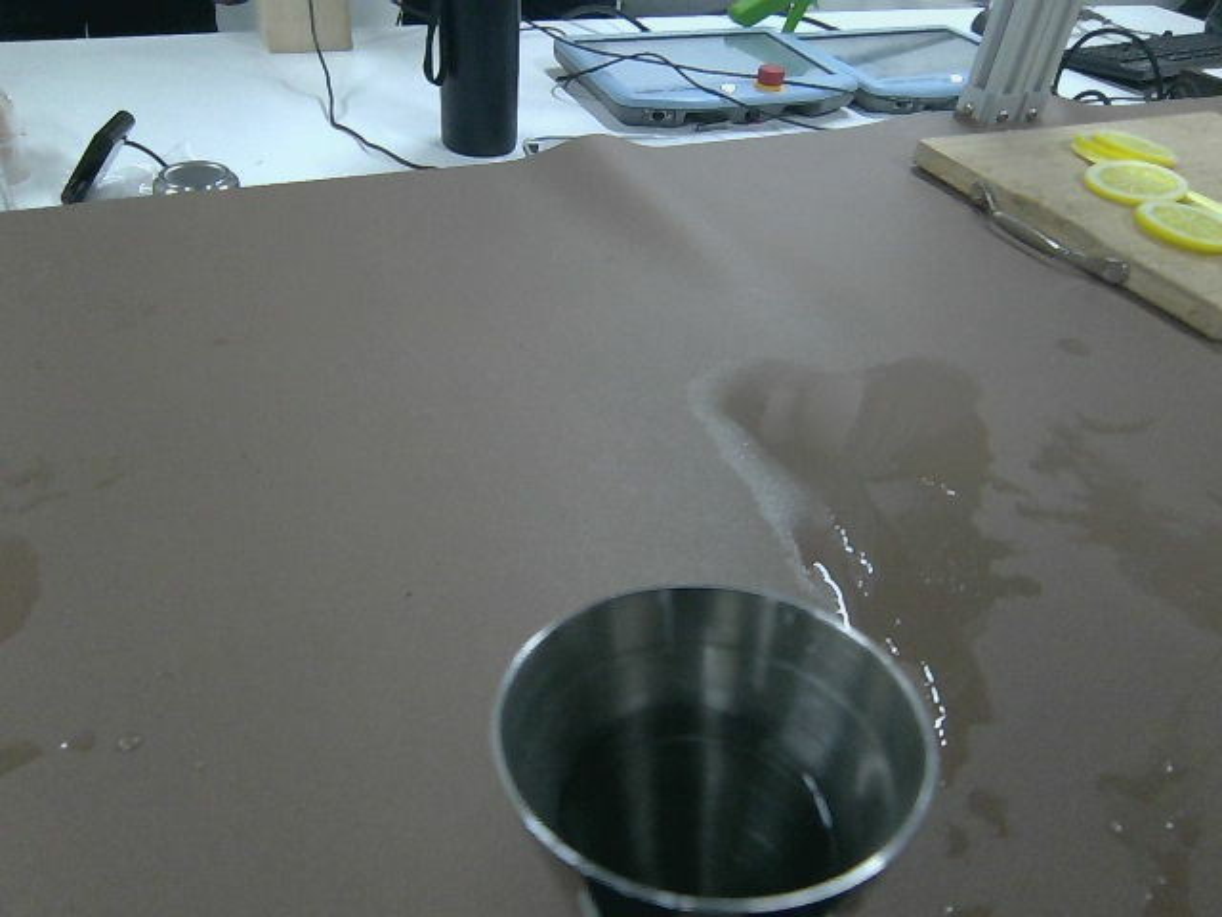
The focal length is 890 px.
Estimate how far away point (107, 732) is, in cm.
23.4
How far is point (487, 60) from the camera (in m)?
0.771
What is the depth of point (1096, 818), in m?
0.241
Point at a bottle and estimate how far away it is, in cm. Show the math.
Location: (478, 29)
Edge pixels: (436, 78), (518, 78)
Span in the image = 518 - 436 = 82 px
Physical span: about 7.3 cm
Distance from the camera = focal length * physical span / span in the image = 890 * 7.3 / 82 = 79.2 cm
